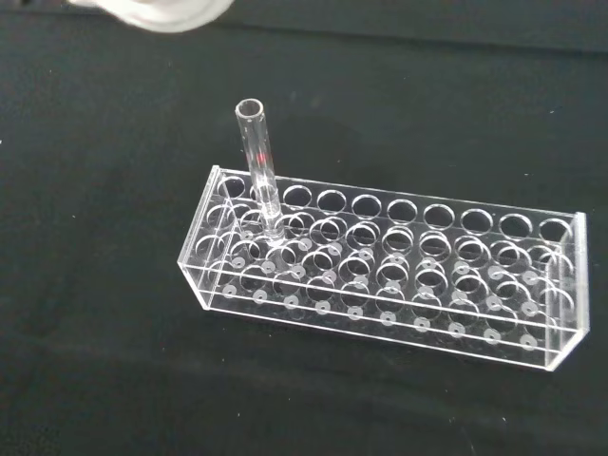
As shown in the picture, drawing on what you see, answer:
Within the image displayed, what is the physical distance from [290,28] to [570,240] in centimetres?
35.7

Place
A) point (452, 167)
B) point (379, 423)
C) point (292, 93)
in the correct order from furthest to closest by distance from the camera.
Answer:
point (292, 93), point (452, 167), point (379, 423)

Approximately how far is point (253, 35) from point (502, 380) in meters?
0.402

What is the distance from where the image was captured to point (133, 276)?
17.79 inches

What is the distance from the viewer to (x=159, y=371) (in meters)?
0.410

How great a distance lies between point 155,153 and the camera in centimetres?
51.7

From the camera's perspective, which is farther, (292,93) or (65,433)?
(292,93)

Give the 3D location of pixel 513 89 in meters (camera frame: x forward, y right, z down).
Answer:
(0.525, 0.185, -0.125)

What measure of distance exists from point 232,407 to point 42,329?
0.520 feet

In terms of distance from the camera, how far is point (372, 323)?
1.358 feet

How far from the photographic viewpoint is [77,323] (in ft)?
1.426

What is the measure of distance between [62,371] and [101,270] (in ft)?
0.268

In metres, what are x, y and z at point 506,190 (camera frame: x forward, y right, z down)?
(0.470, 0.161, -0.031)

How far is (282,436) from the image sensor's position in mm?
380

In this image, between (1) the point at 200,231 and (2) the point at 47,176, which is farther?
(2) the point at 47,176

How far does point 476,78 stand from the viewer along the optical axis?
0.536 meters

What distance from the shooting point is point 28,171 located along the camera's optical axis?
51.5cm

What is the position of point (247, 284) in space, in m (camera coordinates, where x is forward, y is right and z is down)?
(0.433, -0.044, 0.042)

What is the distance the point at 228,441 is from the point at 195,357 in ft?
0.209

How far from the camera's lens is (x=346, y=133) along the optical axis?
0.513 metres

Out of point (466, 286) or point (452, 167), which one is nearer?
point (466, 286)

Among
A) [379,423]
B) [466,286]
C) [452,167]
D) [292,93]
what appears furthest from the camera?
[292,93]

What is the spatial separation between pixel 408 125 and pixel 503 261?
0.159 m
